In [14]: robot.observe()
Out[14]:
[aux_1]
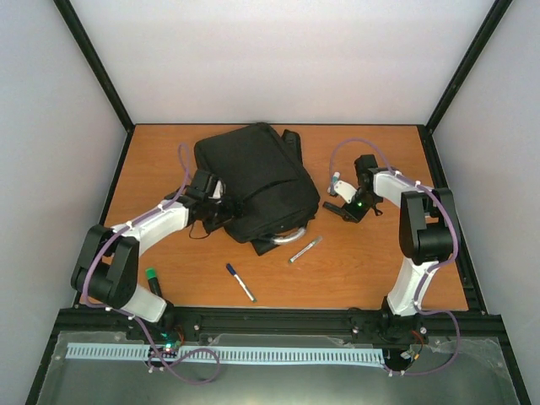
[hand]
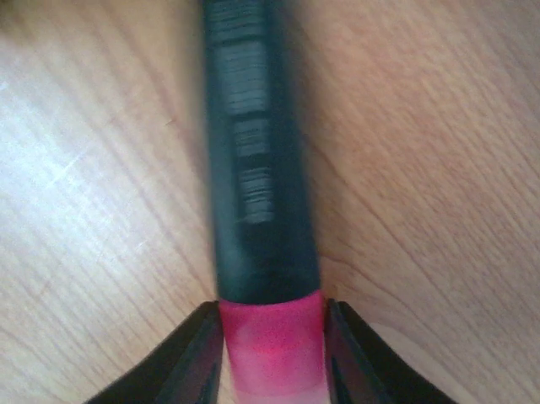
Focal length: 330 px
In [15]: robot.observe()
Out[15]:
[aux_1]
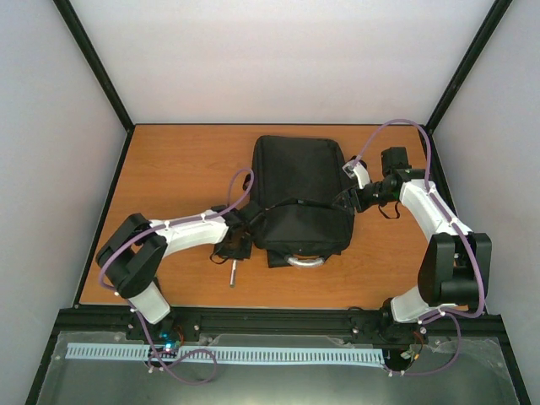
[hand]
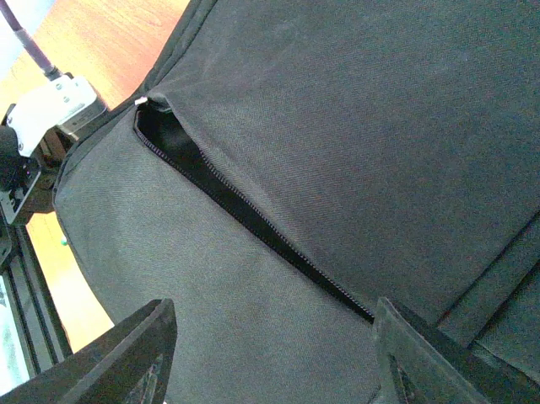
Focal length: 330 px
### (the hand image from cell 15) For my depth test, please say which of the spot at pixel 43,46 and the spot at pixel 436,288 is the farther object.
The spot at pixel 43,46 sits farther back.

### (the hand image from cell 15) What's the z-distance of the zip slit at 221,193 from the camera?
Looks like 6.2 in.

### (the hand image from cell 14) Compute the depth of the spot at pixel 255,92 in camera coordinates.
The camera is 2.9 in from the spot at pixel 255,92.

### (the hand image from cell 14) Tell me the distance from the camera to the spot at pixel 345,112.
Close to 3.3 in.

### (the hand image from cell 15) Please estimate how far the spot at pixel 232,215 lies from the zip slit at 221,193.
They're about 0.5 in apart.

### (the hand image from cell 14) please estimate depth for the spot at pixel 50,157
Roughly 3.5 in.

